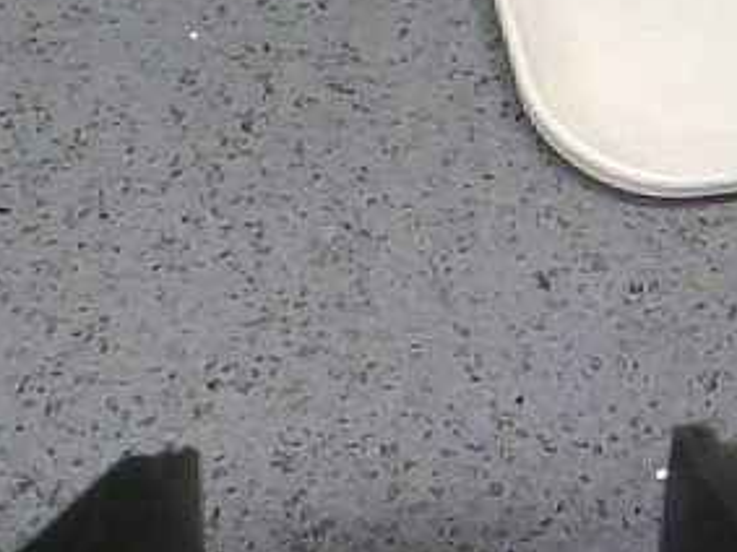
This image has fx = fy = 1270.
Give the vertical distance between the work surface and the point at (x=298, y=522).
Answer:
roughly 0.0 centimetres
